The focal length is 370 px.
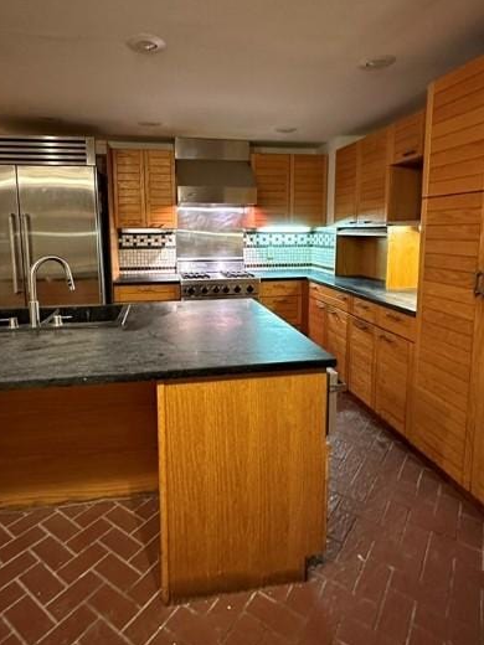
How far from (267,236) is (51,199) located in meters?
2.51

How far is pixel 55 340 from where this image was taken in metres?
1.62

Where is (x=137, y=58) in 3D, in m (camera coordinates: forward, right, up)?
(2.02, -0.64, 1.61)

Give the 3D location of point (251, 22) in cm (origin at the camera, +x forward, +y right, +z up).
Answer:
(166, 5, 150)

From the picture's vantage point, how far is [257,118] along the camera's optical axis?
130 inches

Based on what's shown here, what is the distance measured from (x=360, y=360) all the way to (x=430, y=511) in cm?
120

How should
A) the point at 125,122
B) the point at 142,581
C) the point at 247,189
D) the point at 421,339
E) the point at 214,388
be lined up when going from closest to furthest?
1. the point at 214,388
2. the point at 142,581
3. the point at 421,339
4. the point at 125,122
5. the point at 247,189

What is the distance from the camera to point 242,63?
213 centimetres

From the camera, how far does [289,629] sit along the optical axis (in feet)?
4.88

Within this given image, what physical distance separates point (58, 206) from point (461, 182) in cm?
328

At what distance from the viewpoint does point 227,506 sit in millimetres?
1510

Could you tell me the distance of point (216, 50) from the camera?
1.94 metres

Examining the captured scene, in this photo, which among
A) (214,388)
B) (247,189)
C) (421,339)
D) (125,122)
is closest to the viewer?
(214,388)

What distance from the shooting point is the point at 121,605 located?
5.04 feet

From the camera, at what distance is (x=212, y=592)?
1.60 meters

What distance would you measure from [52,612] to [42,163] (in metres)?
3.32

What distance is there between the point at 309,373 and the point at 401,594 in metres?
0.93

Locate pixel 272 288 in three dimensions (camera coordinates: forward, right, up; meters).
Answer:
(4.17, 0.33, 0.42)

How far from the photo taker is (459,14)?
1626mm

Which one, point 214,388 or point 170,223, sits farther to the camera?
point 170,223

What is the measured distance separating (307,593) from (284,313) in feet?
9.56

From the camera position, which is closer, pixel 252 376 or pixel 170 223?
pixel 252 376

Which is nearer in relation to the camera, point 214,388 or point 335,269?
point 214,388
